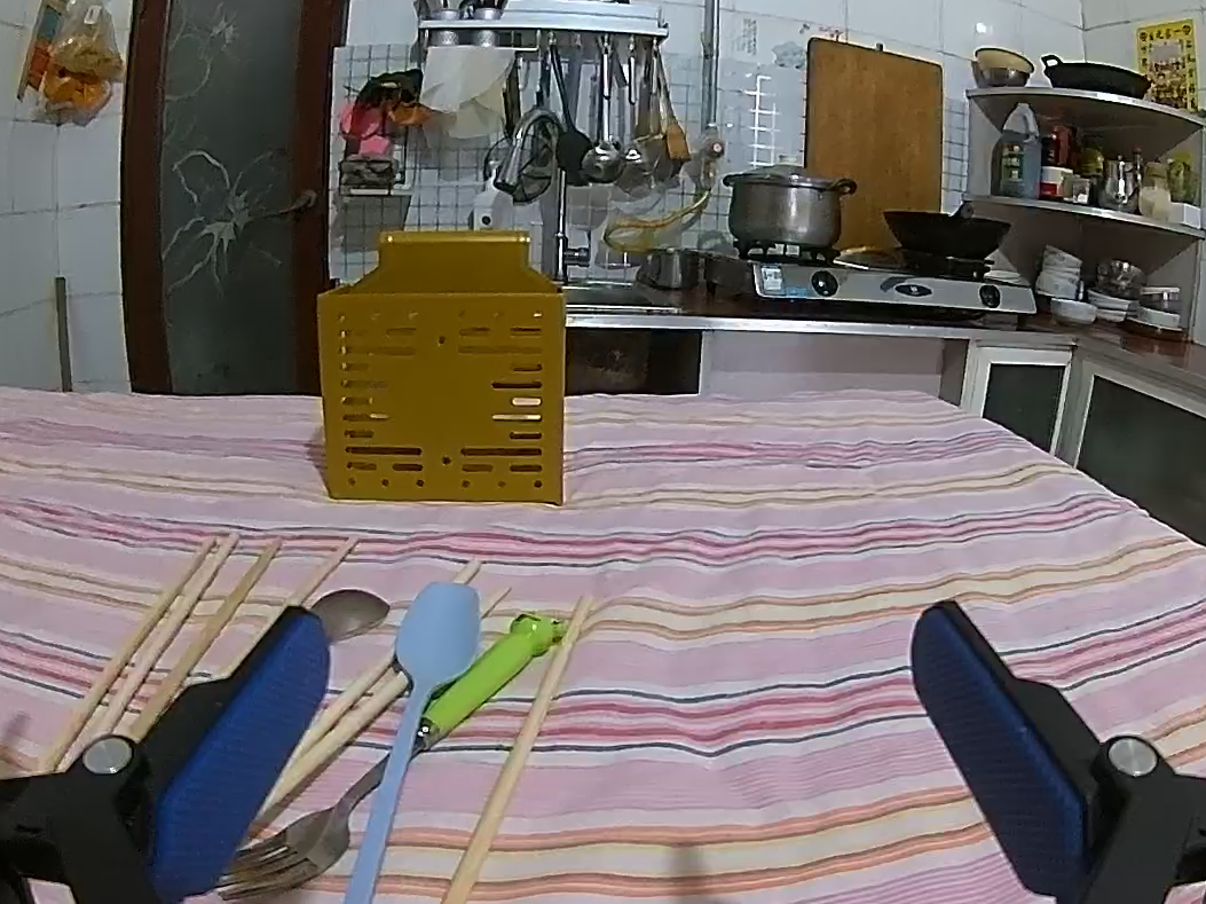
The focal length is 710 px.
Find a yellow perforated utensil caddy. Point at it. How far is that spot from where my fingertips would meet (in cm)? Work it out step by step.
Where the fingertips would meet: pixel (622, 594), depth ≈ 12.9 cm
Yellow perforated utensil caddy: pixel (444, 348), depth ≈ 40.9 cm
Forward = object depth - fingertip depth = 40.9 - 12.9 = 28.0 cm
Right of the fingertips ≈ -10.3 cm
Down from the fingertips ≈ -6.7 cm
Distance = √(forward² + right² + down²) = √(28.0² + (-10.3)² + (-6.7)²) = 30.6 cm
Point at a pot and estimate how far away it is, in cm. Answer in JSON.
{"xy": [775, 204], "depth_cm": 137.6}
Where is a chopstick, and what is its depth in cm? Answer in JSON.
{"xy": [457, 891], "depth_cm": 15.8}
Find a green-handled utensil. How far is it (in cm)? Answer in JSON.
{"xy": [317, 840], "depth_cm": 16.7}
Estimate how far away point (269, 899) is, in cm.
14.4
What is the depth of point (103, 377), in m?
1.623
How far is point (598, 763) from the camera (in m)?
0.216
